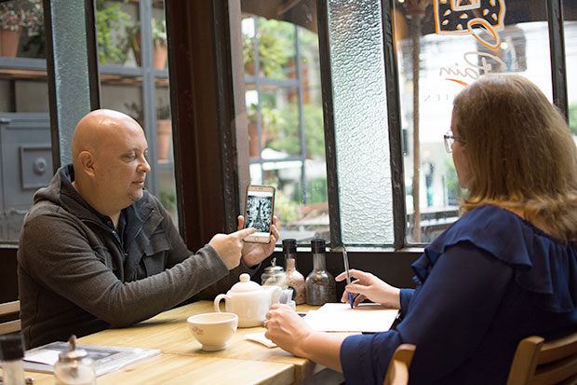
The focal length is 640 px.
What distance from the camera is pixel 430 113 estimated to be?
217cm

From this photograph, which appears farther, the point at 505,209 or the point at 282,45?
the point at 282,45

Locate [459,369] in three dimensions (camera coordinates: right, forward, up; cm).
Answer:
(36, 135, -37)

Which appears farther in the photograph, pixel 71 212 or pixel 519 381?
pixel 71 212

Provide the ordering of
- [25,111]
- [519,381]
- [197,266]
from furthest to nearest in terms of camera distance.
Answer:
[25,111]
[197,266]
[519,381]

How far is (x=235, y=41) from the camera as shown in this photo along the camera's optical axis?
2.44 meters

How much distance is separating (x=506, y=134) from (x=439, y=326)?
1.43ft

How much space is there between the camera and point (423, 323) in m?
1.29

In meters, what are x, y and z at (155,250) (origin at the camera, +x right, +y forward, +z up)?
(-0.47, 2.24, -0.20)

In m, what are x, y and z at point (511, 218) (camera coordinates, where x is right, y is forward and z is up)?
(0.46, 1.32, -0.05)

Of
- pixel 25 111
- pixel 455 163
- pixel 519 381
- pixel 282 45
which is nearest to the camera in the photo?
pixel 519 381

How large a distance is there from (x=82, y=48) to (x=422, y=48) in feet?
5.66

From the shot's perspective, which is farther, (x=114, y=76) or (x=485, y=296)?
(x=114, y=76)

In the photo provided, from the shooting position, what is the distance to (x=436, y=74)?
7.00ft

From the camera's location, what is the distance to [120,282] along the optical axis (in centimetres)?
192

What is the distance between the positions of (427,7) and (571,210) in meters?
1.01

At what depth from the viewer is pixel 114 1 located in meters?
5.94

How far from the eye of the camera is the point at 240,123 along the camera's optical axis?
245 cm

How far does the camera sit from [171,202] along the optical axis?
224 inches

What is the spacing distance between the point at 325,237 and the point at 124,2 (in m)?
3.94

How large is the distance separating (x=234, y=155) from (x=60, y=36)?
1219mm

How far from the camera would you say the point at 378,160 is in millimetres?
2268

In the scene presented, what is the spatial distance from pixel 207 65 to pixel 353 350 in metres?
1.41
